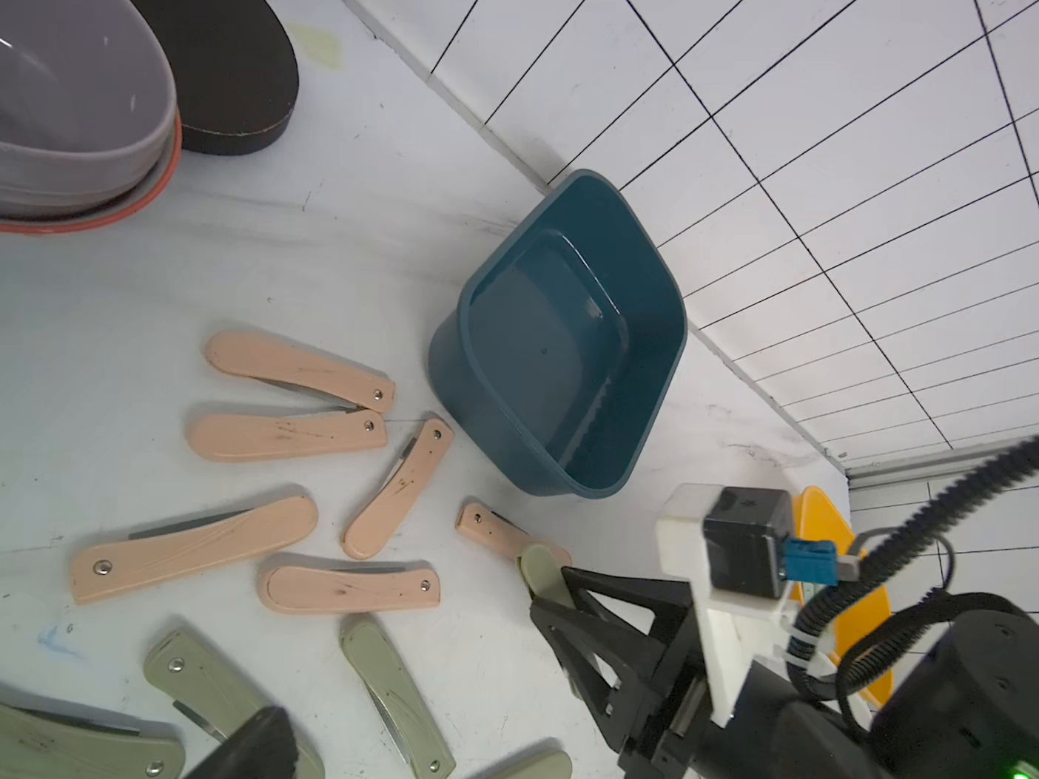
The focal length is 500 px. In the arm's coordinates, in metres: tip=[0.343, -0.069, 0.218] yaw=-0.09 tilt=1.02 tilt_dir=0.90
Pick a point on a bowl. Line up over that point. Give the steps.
Bowl: pixel (1, 106)
Where the gripper would land: (243, 665)
Error right in the image ~ -0.126 m
Error up in the image ~ 0.202 m
Image right, in the arm's axes = (cos(yaw), sin(yaw)) = (cos(-0.09), sin(-0.09)) = (0.996, -0.090)
Image up, in the arm's axes = (-sin(yaw), cos(yaw)) = (0.090, 0.996)
Move = error right * image right + error up * image up = -0.126 * (0.996, -0.090) + 0.202 * (0.090, 0.996) = (-0.107, 0.213) m
New position = tip + move = (0.343, -0.069) + (-0.107, 0.213) = (0.236, 0.144) m
Distance to move = sqrt((-0.107)**2 + 0.213**2) = 0.238 m
Lined up already (within 0.02 m)? 0.238 >= 0.02, so no
